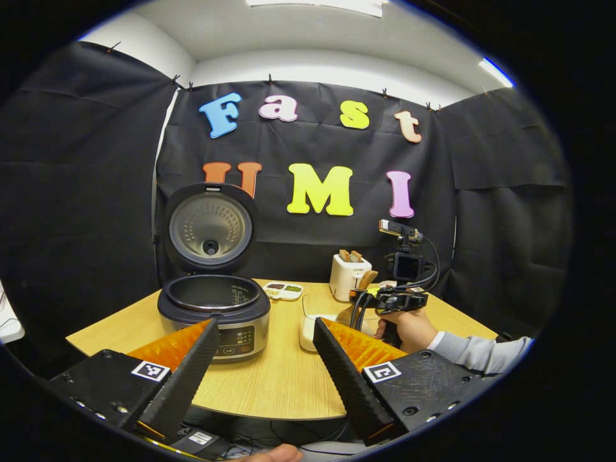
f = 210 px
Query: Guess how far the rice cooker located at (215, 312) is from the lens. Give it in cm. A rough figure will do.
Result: 29 centimetres
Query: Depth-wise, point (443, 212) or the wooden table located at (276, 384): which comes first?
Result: the wooden table located at (276, 384)
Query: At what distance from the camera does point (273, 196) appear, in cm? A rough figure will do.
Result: 95 centimetres
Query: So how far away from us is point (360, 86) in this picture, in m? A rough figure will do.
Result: 1.00 metres
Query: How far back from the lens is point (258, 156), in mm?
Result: 938 millimetres
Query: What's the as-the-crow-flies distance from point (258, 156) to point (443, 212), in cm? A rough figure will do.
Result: 107 centimetres
